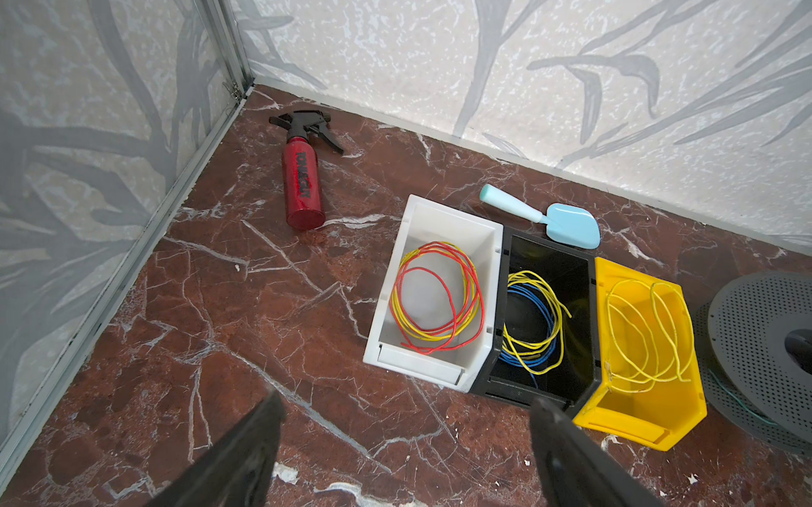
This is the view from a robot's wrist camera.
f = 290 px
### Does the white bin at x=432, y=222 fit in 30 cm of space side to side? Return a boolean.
True

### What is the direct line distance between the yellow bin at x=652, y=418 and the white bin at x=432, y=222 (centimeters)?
Straight line: 34.5 cm.

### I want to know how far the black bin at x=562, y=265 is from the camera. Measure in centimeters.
Around 36.5 cm.

